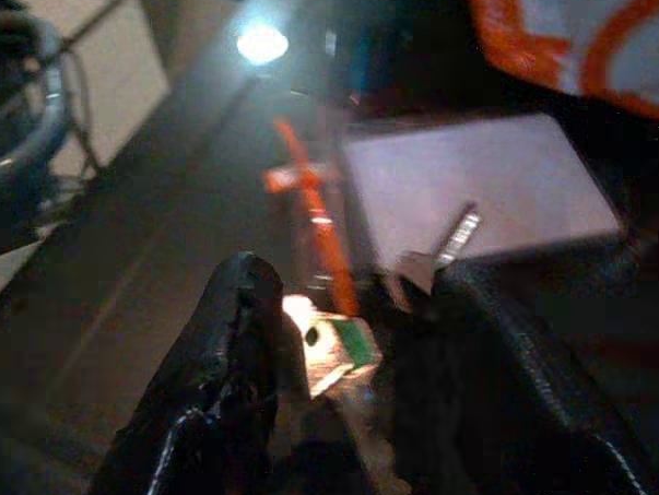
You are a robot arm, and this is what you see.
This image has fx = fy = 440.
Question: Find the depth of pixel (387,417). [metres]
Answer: 0.110

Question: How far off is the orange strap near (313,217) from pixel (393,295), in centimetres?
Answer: 3.2

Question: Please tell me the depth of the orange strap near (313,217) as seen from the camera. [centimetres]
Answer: 12.9

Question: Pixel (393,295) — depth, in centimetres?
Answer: 12.1

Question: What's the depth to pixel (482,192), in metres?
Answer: 0.139

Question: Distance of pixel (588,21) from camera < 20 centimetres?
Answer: Yes

